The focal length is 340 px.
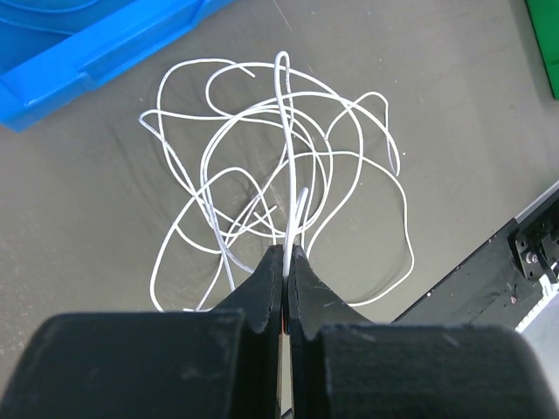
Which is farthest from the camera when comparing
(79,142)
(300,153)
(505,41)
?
(505,41)

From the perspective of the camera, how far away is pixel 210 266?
23.8 centimetres

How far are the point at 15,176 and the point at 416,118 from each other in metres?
0.305

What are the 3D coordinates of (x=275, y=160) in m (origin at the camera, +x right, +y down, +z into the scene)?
(-0.006, -0.037, 0.254)

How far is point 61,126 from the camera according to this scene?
0.194 meters

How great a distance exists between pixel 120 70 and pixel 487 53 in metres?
0.354

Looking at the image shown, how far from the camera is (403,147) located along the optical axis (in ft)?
1.011

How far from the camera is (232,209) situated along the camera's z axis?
243mm

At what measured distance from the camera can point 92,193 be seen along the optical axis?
20.4 centimetres

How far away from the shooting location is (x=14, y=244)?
0.618 ft

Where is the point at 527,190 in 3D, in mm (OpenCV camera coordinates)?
(286, -23, 395)

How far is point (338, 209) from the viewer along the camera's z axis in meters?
0.282

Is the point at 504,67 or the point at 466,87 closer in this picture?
the point at 466,87

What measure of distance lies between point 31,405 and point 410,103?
13.04 inches

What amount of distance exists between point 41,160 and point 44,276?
0.067 metres

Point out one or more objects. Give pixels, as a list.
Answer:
- white cable (291, 175)

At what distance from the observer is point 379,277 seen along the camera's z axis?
30.5 centimetres

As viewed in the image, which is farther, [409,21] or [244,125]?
[409,21]
